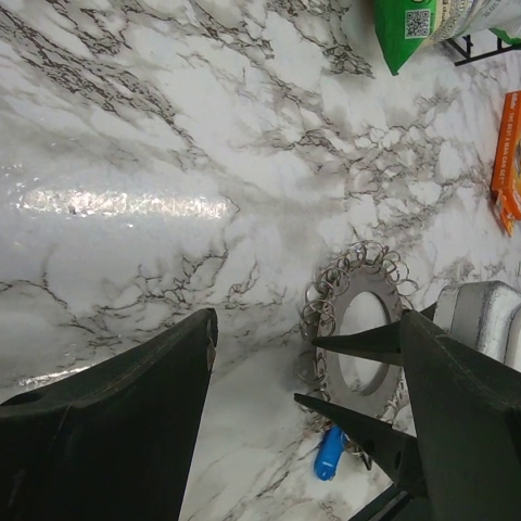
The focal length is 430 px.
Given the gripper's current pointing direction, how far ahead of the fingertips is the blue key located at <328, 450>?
16 millimetres
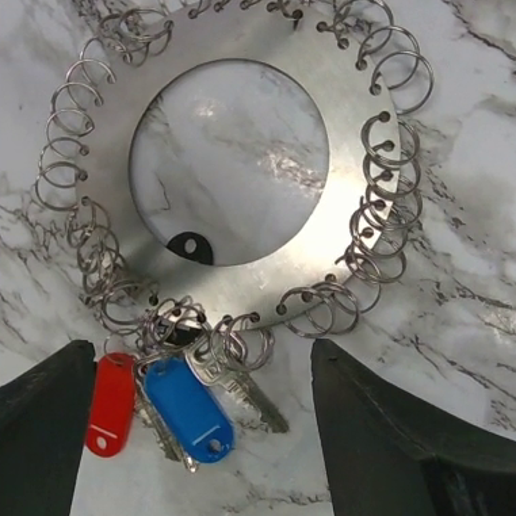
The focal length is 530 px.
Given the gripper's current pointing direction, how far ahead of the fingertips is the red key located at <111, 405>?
29 millimetres
